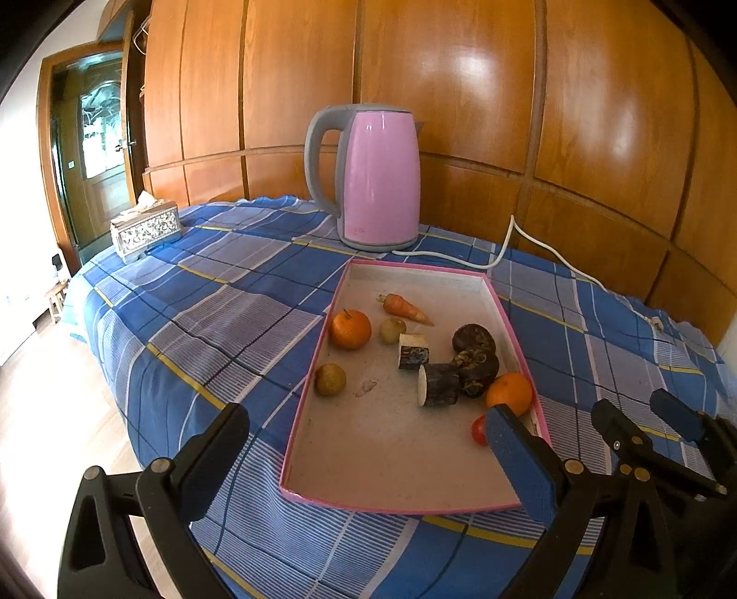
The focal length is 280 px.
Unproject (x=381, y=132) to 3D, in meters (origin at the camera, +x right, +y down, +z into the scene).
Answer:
(0.022, -0.276, 0.348)

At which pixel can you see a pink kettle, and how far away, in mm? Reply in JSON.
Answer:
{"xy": [380, 175], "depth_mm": 384}

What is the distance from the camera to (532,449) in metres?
0.07

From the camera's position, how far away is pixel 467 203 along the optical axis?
52.1 cm

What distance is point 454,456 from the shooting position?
188mm

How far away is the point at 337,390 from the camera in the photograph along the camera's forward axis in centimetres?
22.0

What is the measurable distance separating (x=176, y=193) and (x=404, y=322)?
1171 mm

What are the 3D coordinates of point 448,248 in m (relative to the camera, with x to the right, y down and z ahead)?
(0.148, -0.129, 0.479)

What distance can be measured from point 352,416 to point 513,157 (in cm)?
53.0

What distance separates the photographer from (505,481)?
0.551 feet

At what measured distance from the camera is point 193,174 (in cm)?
80.6

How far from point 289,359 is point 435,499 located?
17.9cm

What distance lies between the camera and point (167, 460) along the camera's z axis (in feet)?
0.20

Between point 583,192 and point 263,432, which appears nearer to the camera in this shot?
point 263,432

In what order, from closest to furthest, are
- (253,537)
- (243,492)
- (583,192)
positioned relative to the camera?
(253,537), (243,492), (583,192)

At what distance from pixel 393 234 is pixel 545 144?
357 mm

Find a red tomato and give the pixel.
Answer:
(479, 431)

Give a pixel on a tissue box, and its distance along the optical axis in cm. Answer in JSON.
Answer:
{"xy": [145, 228], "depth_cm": 45.5}

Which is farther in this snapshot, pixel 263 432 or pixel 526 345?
pixel 526 345

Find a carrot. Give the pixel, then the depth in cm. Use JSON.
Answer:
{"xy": [405, 309], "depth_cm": 31.0}

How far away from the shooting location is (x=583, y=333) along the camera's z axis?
321 mm

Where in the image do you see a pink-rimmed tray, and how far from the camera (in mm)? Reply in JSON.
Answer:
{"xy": [392, 456], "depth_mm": 189}
